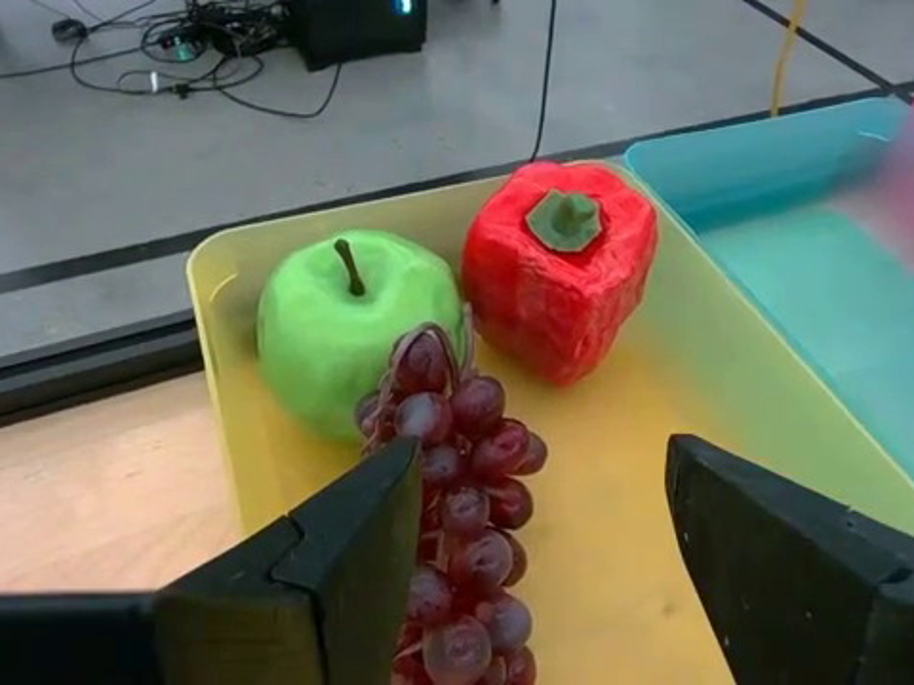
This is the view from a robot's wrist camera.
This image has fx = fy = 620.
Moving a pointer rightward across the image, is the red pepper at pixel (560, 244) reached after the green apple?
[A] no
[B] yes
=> B
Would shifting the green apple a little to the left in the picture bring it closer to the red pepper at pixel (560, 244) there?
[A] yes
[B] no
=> B
